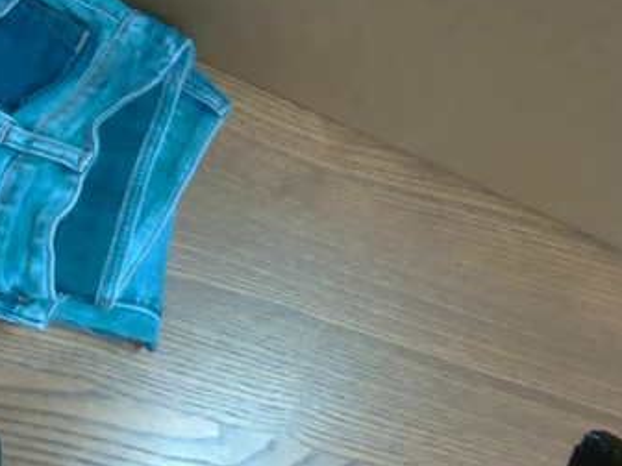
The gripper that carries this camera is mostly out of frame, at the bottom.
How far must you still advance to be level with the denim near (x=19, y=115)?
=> roughly 25.2 centimeters
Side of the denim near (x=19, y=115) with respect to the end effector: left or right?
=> left
